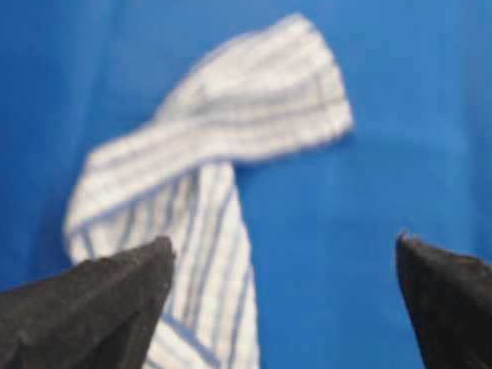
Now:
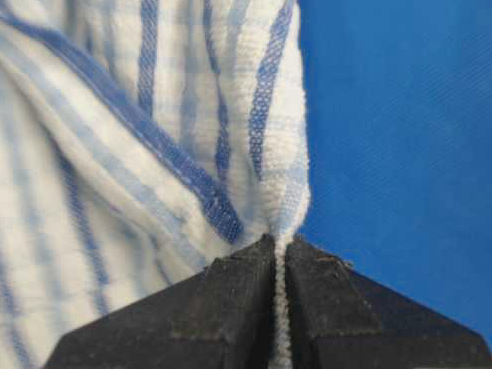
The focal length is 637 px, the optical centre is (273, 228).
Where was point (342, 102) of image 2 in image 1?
[269, 312]
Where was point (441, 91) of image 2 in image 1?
[319, 303]
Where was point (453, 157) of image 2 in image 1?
[327, 336]
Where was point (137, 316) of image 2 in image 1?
on the gripper
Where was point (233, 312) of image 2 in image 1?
on the gripper
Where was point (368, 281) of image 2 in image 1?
on the gripper
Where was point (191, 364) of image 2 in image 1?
on the gripper
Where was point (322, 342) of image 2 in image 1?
on the gripper
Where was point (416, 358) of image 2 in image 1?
on the gripper
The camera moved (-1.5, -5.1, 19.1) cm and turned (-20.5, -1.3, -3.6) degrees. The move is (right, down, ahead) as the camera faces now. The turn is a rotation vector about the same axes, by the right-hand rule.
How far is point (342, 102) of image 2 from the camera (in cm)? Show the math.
In image 1: (269, 312)
Lens distortion: small
Without the rotation = (269, 312) rotated by (20.5, 1.3, 3.6) degrees = (286, 81)
Shift in x = 286 - 342 = -56 px
Pixels from centre = 286 - 273 = 13 px
Depth = (focal length * move right - pixels from centre * move ahead) / shift = (637 * (-1.5) - 13 * 19.1) / (-56) = (-955.5 - 248.3) / (-56) = -1203.8 / (-56) = 21.5 cm
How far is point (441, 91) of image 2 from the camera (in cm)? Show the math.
In image 1: (319, 303)
Lens distortion: small
Without the rotation = (319, 303) rotated by (20.5, 1.3, 3.6) degrees = (337, 75)
Shift in x = 337 - 441 = -104 px
Pixels from centre = 337 - 273 = 64 px
Depth = (focal length * move right - pixels from centre * move ahead) / shift = (637 * (-1.5) - 64 * 19.1) / (-104) = (-955.5 - 1222.4) / (-104) = -2177.9 / (-104) = 20.9 cm
